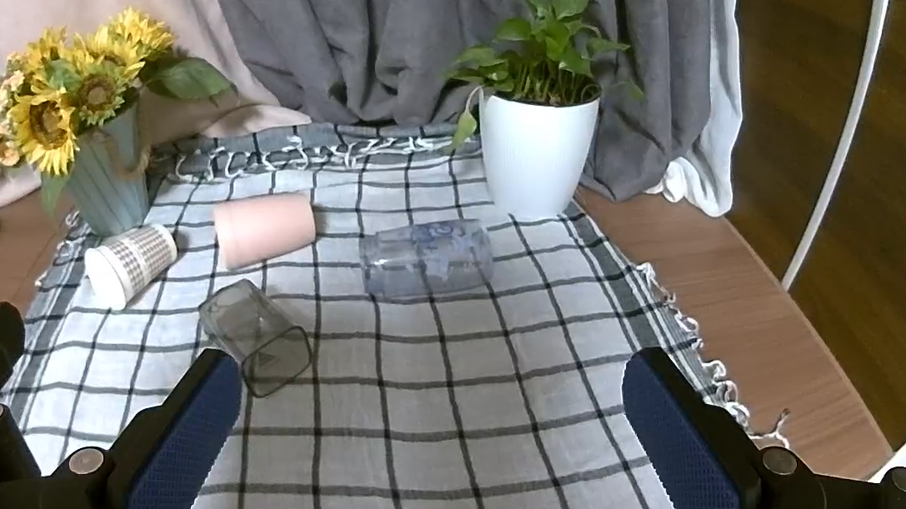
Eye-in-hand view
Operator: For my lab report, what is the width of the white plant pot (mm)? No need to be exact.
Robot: 120
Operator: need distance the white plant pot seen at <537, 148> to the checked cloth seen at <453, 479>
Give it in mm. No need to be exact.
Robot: 353
